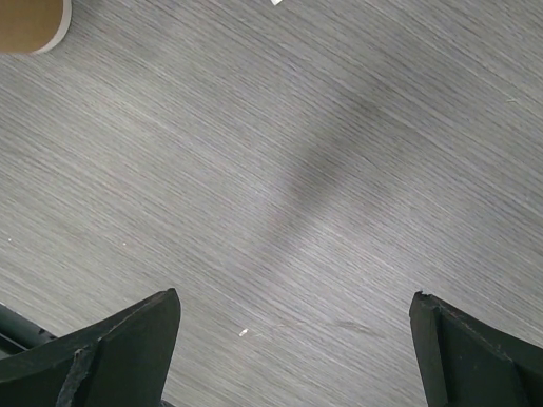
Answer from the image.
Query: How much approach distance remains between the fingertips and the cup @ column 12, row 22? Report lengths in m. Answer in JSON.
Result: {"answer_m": 0.149}
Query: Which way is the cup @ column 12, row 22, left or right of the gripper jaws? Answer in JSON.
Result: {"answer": "left"}
